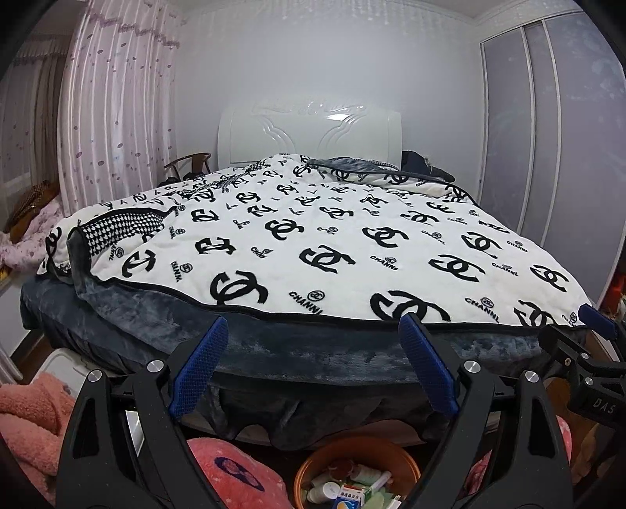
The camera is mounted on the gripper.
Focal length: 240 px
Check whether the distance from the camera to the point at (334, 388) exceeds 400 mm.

No

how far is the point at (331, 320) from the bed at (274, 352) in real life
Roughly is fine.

As the crow flies, the bed at (274, 352) to the point at (331, 320) is 87 mm.

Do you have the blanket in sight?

Yes

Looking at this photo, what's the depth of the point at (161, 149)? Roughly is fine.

The range from the camera to the point at (161, 149) is 1959 mm.

